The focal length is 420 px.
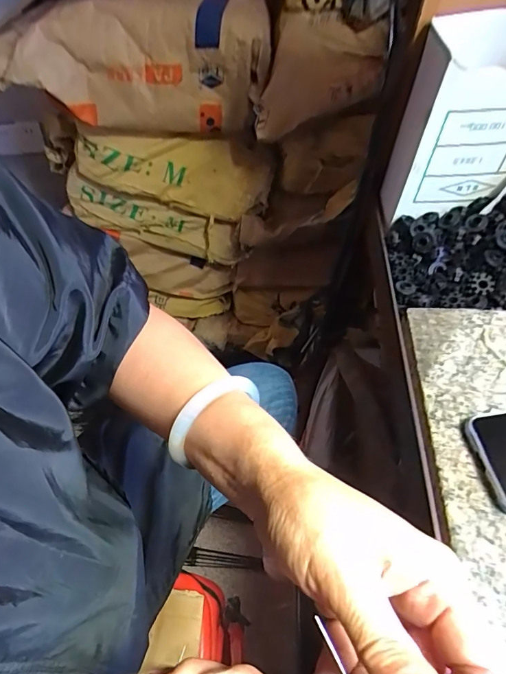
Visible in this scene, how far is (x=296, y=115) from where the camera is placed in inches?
37.07

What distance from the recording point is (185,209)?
3.581ft

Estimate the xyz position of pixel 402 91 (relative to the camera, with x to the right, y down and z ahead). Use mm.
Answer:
(131, -219, 501)

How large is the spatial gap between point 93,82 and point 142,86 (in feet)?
0.328

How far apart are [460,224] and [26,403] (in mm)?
452

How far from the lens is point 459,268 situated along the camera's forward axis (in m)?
0.471

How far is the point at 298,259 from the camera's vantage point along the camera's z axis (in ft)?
3.863

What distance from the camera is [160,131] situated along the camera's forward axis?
0.986 m

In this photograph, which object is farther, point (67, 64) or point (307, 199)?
point (307, 199)

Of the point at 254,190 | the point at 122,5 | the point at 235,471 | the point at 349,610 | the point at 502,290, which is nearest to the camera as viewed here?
the point at 349,610

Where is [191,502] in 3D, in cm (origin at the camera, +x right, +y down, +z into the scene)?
(-6.9, 18.5, 42.7)

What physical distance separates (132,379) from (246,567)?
853mm

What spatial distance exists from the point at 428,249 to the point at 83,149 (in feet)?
2.879

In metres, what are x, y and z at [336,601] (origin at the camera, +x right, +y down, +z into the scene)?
(0.032, 0.103, 0.150)

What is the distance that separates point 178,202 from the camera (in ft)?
3.550

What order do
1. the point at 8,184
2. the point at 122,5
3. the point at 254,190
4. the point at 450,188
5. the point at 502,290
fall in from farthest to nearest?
1. the point at 254,190
2. the point at 122,5
3. the point at 450,188
4. the point at 502,290
5. the point at 8,184

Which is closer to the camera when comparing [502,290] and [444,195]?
[502,290]

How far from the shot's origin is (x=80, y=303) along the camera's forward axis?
0.831 ft

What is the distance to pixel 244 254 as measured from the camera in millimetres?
1134

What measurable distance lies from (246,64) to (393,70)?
1.521 feet

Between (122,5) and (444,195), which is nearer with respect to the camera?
(444,195)

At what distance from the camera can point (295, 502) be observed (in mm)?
176

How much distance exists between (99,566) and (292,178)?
999mm
